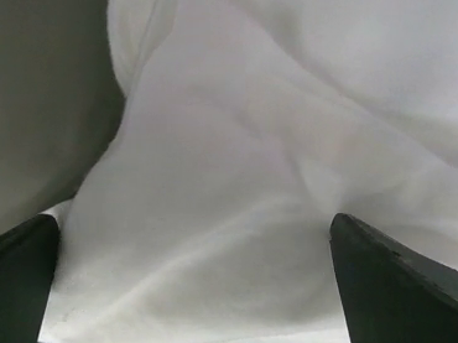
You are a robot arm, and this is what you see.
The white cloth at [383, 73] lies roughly 7 centimetres from the fingertips.
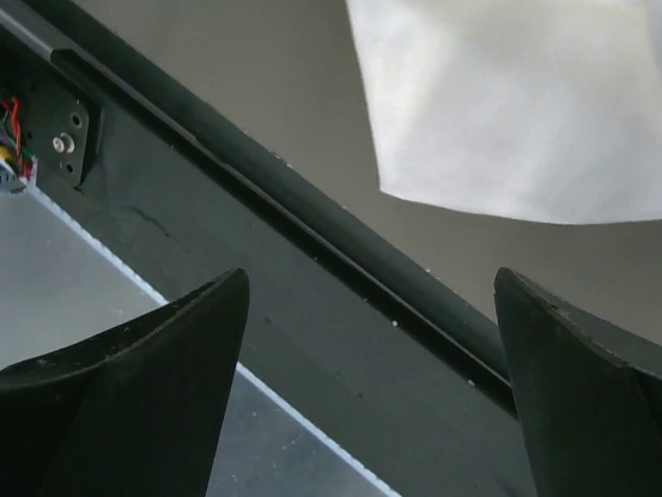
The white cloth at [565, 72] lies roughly 9 centimetres from the fingertips.
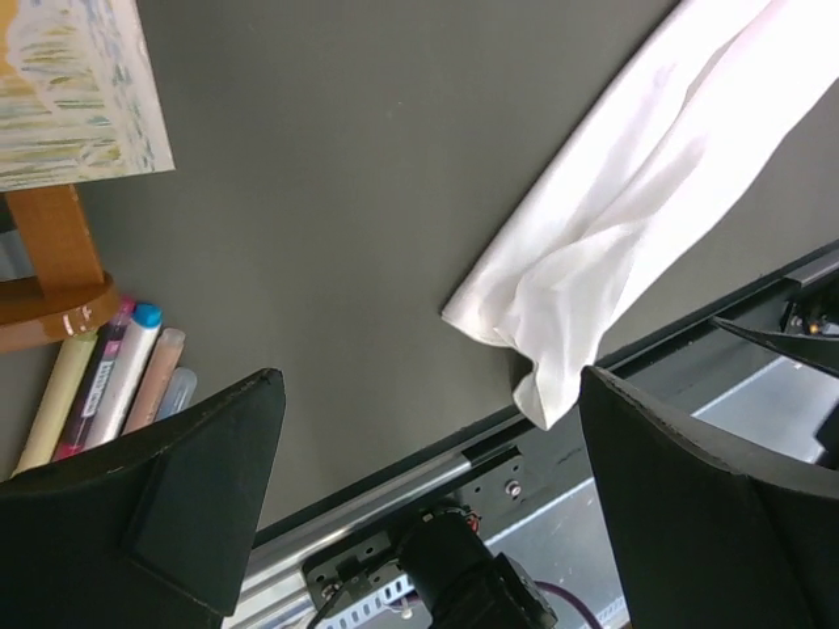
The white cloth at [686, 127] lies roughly 31 centimetres from the fingertips.
